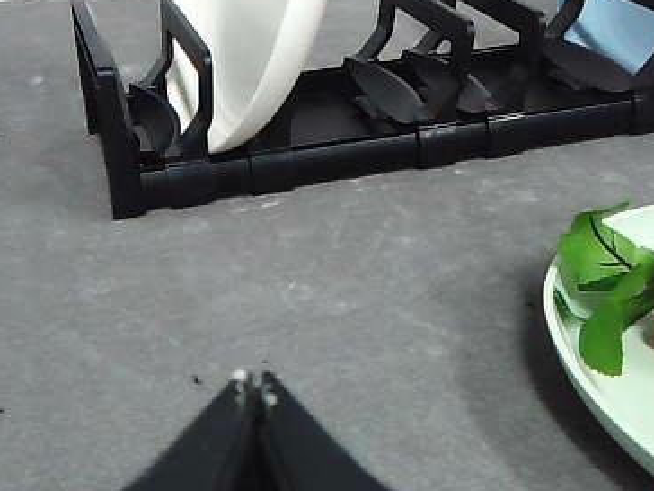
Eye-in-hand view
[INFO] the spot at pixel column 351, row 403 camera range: 30 cm
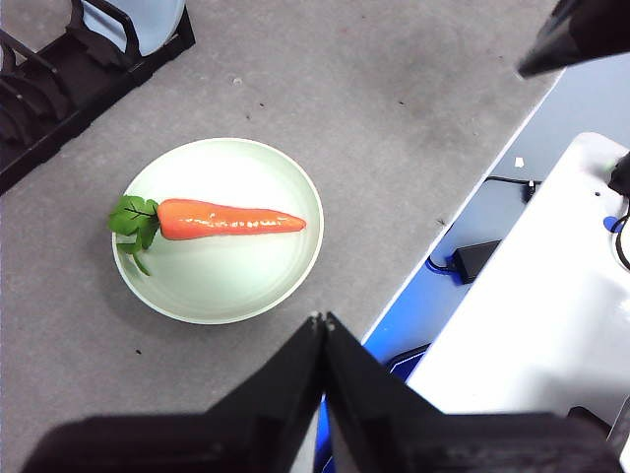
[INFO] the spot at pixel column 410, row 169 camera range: 50 cm
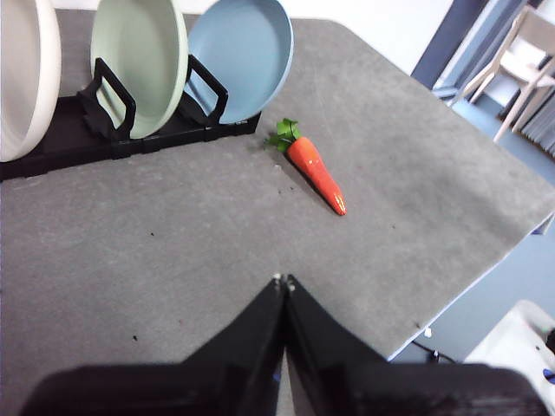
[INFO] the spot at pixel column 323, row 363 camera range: 8 cm
